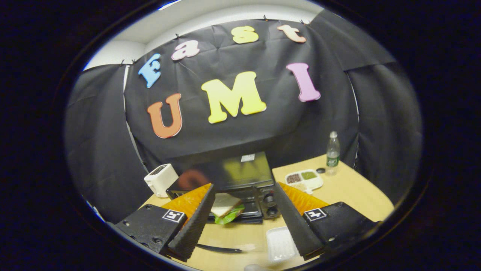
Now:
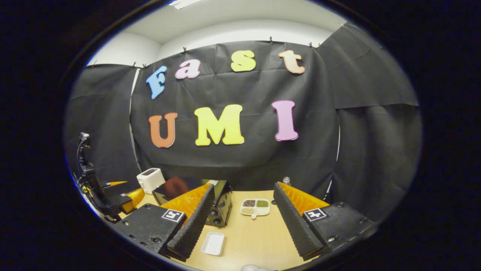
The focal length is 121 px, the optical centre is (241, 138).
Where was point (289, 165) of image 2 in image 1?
[317, 129]
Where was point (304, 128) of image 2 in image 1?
[322, 88]
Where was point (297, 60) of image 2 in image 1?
[296, 32]
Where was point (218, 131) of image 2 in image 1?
[233, 101]
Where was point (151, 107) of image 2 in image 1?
[148, 96]
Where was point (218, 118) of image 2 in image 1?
[230, 88]
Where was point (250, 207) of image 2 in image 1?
[297, 182]
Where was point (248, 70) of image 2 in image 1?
[252, 41]
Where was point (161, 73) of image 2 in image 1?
[154, 61]
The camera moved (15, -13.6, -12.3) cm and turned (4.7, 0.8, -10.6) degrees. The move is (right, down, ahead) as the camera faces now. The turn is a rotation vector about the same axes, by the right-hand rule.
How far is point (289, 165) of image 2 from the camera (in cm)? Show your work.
Match in image 1: (317, 129)
Lens distortion: too large to triangulate
Estimated depth ≈ 80.2 cm
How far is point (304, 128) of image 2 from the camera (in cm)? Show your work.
Match in image 1: (322, 88)
Lens distortion: too large to triangulate
Estimated depth ≈ 76.9 cm
